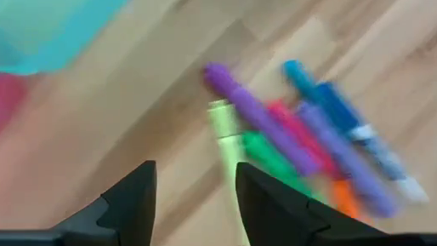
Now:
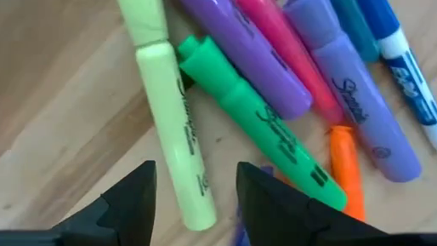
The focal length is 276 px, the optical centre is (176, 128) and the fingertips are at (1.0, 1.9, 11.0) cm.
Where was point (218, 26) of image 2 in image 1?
[262, 126]
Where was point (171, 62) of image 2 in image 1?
[235, 145]
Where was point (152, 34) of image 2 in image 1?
[227, 131]
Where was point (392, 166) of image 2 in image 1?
[375, 207]
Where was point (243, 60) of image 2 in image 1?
[277, 143]
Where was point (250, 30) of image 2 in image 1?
[280, 128]
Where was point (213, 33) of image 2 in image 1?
[260, 130]
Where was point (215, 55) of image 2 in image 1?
[262, 141]
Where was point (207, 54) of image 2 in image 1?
[258, 140]
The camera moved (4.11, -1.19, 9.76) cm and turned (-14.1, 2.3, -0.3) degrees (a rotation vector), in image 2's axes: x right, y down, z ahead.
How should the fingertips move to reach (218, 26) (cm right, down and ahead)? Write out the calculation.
Match in image 1: (262, 126)
Lens distortion: small
With the camera's turn undone = (262, 126) rotated by (14.1, -2.3, 0.3) degrees = (253, 57)
Shift in x = 253 − 218 = 35 px
Pixels from centre = 253 − 176 = 77 px
Depth = (focal length × move right − pixels from centre × move ahead) ÷ shift = (276 × 4.11 − 77 × 9.76) ÷ 35 = (1134.36 − 751.52) ÷ 35 = 382.84 ÷ 35 = 10.9 cm
Right of the camera = (x − centre x) × depth ÷ focal length = (218 − 176) × 10.9 ÷ 276 = 1.7 cm
Down from the camera = (y − centre y) × depth ÷ focal length = (26 − 128) × 10.9 ÷ 276 = -4.0 cm
From the fingertips = (right, down, depth) − fingertips = (1.7, -4.0, 10.9) − (1.0, 1.9, 11.0) = (0.7, -5.9, -0.1) cm
Between the fingers? no
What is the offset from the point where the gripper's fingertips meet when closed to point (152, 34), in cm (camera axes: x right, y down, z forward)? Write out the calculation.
Match in image 1: (227, 131)
Lens distortion: small
With the camera's turn undone = (227, 131) rotated by (14.1, -2.3, 0.3) degrees = (217, 62)
Shift in x = 217 − 152 = 65 px
Pixels from centre = 217 − 176 = 41 px
Depth = (focal length × move right − pixels from centre × move ahead) ÷ shift = (276 × 4.11 − 41 × 9.76) ÷ 65 = (1134.36 − 400.16) ÷ 65 = 734.2 ÷ 65 = 11.3 cm
Right of the camera = (x − centre x) × depth ÷ focal length = (152 − 176) × 11.3 ÷ 276 = -1.0 cm
Down from the camera = (y − centre y) × depth ÷ focal length = (34 − 128) × 11.3 ÷ 276 = -3.8 cm
From the fingertips = (right, down, depth) − fingertips = (-1.0, -3.8, 11.3) − (1.0, 1.9, 11.0) = (-2.0, -5.7, 0.3) cm
Between the fingers? no
